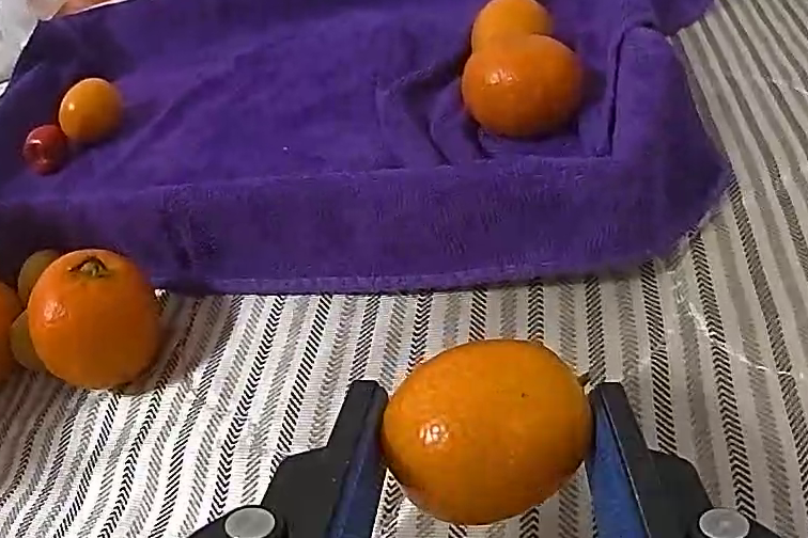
Q: Suppose the picture is spun 180°: on which side of the small red fruit seen at (43, 149) does the orange seen at (487, 424) land, right or left?
A) right
B) left
A: B)
Q: Moving the orange seen at (487, 424) only sideways to close the gap with the small red fruit seen at (43, 149), does it go right or left?
A) right
B) left
A: B)
Q: Sliding a ruler held flat across the picture from its bottom edge upward, which of the small red fruit seen at (43, 149) or the orange seen at (487, 424) does the ruler reach first?
A) the small red fruit
B) the orange
A: B)
Q: Is `depth(the orange seen at (487, 424)) - depth(the small red fruit seen at (43, 149))` positive or negative?
A) positive
B) negative
A: B)
Q: Which of the small red fruit seen at (43, 149) or the orange seen at (487, 424) leaves more empty space between itself and the top of the image?
A) the small red fruit
B) the orange
A: B)
